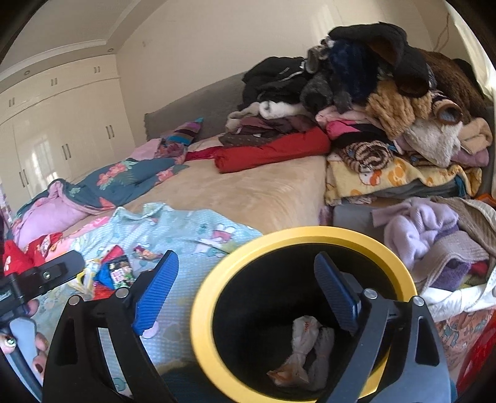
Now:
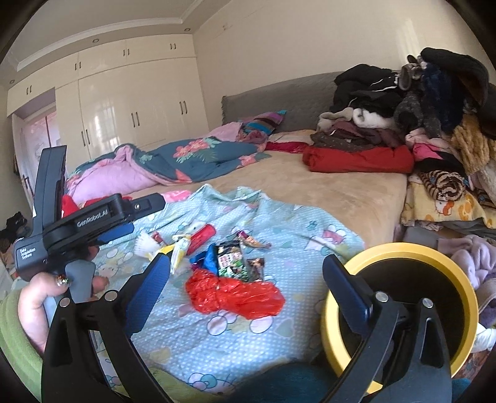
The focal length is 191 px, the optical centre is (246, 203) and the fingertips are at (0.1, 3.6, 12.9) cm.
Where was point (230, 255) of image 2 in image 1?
[121, 270]
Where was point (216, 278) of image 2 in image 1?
[111, 292]
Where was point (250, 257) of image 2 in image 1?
[145, 269]
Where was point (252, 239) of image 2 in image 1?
[148, 252]
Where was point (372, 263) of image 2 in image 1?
[260, 256]
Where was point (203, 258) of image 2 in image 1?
[100, 276]
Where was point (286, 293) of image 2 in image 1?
[171, 299]
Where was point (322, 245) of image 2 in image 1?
[209, 247]
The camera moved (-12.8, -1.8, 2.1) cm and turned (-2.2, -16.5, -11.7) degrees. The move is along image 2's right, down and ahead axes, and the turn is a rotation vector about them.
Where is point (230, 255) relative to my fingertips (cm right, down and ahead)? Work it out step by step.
In image 1: (121, 270)
Lens distortion: too large to triangulate
Estimated depth: about 30.7 cm
Right of the camera: about -2.7 cm
Down from the camera: about 8.7 cm
Offset = (right, down, depth) - fingertips = (-2.7, 8.7, 30.7) - (0.1, 3.6, 12.9) = (-2.8, 5.1, 17.8) cm
If I closed now, would that point be between the fingertips? no
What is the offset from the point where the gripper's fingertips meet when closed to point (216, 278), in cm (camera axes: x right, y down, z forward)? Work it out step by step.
In image 1: (111, 292)
Lens distortion: too large to triangulate
Estimated depth: about 26.4 cm
Right of the camera: about -4.5 cm
Down from the camera: about 11.1 cm
Offset = (right, down, depth) - fingertips = (-4.5, 11.1, 26.4) - (0.1, 3.6, 12.9) = (-4.6, 7.5, 13.5) cm
If I closed now, would that point be between the fingertips? no
